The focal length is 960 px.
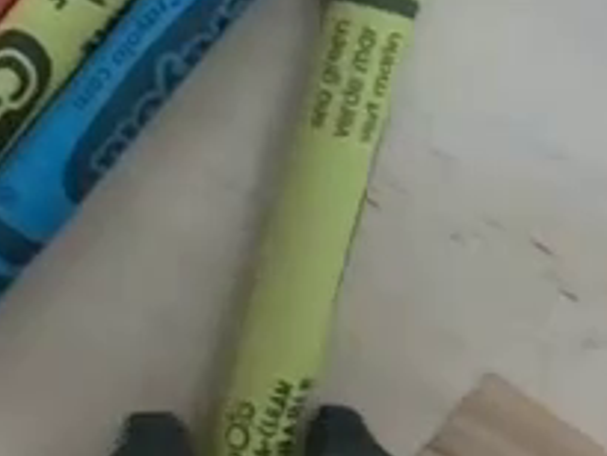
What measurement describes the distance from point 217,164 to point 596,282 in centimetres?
4.4

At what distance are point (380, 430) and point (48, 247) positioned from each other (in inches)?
1.68

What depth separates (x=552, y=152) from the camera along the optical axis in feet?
0.353

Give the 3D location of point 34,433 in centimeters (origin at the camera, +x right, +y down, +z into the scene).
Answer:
(-3.0, 2.3, 10.3)

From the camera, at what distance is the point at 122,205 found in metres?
0.100

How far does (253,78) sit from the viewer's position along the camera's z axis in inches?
3.93

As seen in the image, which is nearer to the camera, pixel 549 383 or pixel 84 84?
pixel 84 84

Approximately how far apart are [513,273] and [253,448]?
0.034 m

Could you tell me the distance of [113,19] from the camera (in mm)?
92

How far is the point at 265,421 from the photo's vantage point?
101 millimetres

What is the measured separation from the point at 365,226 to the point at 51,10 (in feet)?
0.130

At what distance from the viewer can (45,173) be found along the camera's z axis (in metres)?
0.091

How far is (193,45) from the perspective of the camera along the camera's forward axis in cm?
9.2

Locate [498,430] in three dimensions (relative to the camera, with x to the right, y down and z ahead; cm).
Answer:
(2.2, 2.3, 11.3)

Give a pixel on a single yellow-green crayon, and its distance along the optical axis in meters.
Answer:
(312, 226), 0.098 meters

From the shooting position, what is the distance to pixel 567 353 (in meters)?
0.112
